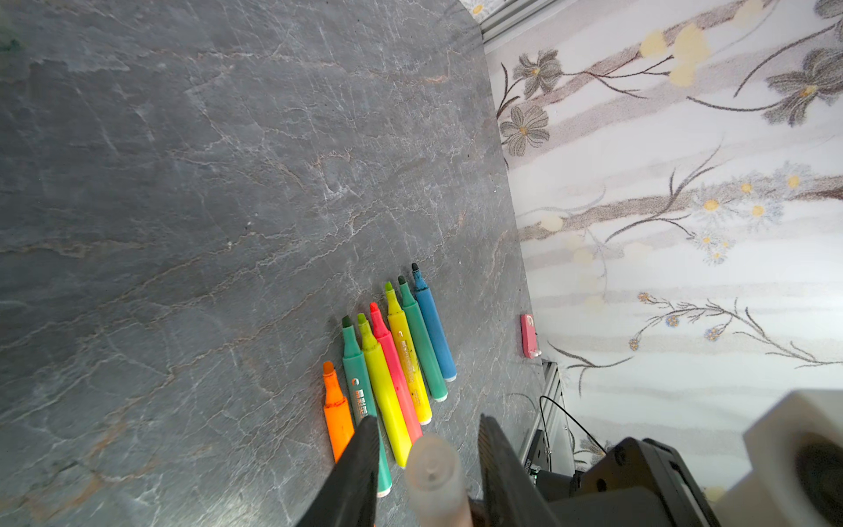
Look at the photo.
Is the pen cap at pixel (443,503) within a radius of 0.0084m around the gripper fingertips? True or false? False.
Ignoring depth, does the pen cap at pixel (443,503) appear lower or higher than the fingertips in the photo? Lower.
